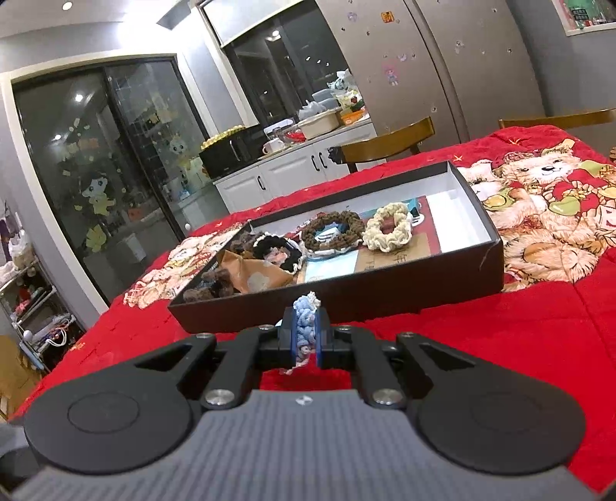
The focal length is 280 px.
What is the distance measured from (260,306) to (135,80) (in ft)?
7.92

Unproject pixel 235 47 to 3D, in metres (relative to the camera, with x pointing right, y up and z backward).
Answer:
(-0.609, 1.729, -2.030)

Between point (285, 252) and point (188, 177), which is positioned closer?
point (285, 252)

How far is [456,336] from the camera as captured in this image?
0.16 metres

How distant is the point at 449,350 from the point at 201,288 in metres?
0.28

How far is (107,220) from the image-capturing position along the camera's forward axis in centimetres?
149.1

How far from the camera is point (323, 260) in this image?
0.32 meters

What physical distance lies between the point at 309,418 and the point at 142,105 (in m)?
2.45

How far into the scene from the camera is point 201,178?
227.8 cm

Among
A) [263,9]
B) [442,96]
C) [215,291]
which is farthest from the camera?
[263,9]

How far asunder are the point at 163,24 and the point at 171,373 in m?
3.10

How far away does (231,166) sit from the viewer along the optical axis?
211.1 cm

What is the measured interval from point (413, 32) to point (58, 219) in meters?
2.08

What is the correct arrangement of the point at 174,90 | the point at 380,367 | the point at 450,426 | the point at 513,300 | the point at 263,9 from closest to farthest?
the point at 450,426 < the point at 380,367 < the point at 513,300 < the point at 263,9 < the point at 174,90

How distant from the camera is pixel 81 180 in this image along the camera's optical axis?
1.34 metres

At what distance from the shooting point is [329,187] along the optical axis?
0.59 meters

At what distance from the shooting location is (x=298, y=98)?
83.80 inches

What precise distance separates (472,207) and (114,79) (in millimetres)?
2384

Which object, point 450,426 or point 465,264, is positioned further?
point 465,264

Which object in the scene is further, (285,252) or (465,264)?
(285,252)

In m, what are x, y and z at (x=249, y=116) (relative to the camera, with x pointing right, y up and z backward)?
(-0.477, 1.103, -2.280)

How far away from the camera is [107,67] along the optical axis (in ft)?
4.77

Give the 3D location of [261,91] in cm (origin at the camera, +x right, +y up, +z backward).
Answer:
(-36.5, 131.4, -220.1)
